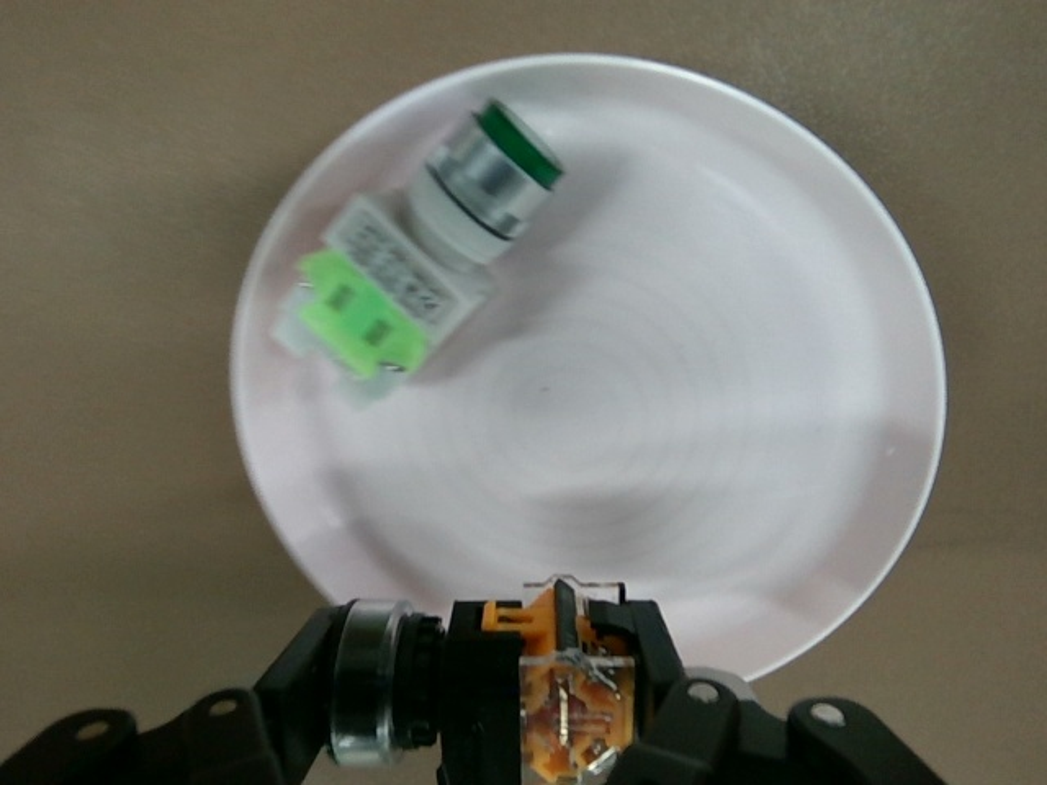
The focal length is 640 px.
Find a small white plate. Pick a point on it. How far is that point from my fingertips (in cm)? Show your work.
Where the fingertips would meet: pixel (485, 625), depth ≈ 16.4 cm
Small white plate: pixel (689, 409), depth ≈ 17.7 cm
Forward = object depth - fingertip depth = 17.7 - 16.4 = 1.3 cm
Right of the fingertips ≈ 5.6 cm
Down from the fingertips ≈ -5.6 cm
Total distance = √(forward² + right² + down²) = √(1.3² + 5.6² + (-5.6)²) = 8.0 cm
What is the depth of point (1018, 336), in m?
0.158
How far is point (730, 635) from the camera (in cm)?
19.1
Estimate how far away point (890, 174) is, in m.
0.149
